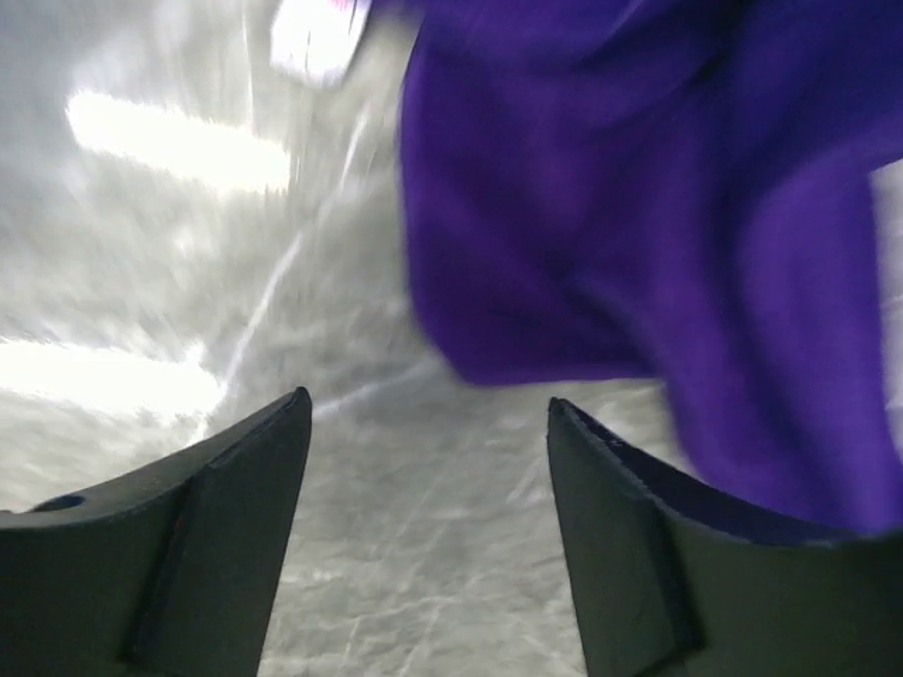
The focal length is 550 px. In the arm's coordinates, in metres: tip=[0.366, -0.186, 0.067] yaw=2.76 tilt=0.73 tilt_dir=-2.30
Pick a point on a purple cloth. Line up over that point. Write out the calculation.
Purple cloth: pixel (638, 193)
Spot straight below the gripper: (386, 356)
Offset right in the image ~ 0.095 m
Offset up in the image ~ 0.062 m
Image right, in the arm's axes = (cos(yaw), sin(yaw)) = (cos(2.76), sin(2.76)) = (-0.928, 0.372)
Image up, in the arm's axes = (-sin(yaw), cos(yaw)) = (-0.372, -0.928)
Move = offset right * image right + offset up * image up = 0.095 * (-0.928, 0.372) + 0.062 * (-0.372, -0.928) = (-0.111, -0.022) m
Goal = tip + move = (0.366, -0.186) + (-0.111, -0.022) = (0.255, -0.208) m
Length of the move = sqrt((-0.111)**2 + (-0.022)**2) = 0.113 m
Lined up to begin with (within 0.02 m)? 0.113 >= 0.02, so no
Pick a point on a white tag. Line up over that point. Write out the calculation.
White tag: pixel (318, 34)
Spot straight below the gripper: (386, 356)
Offset right in the image ~ -0.022 m
Offset up in the image ~ 0.110 m
Image right, in the arm's axes = (cos(yaw), sin(yaw)) = (cos(2.76), sin(2.76)) = (-0.928, 0.372)
Image up, in the arm's axes = (-sin(yaw), cos(yaw)) = (-0.372, -0.928)
Move = offset right * image right + offset up * image up = -0.022 * (-0.928, 0.372) + 0.110 * (-0.372, -0.928) = (-0.021, -0.110) m
Goal = tip + move = (0.366, -0.186) + (-0.021, -0.110) = (0.345, -0.296) m
Length of the move = sqrt((-0.021)**2 + (-0.110)**2) = 0.112 m
Lined up to begin with (within 0.02 m)? 0.112 >= 0.02, so no
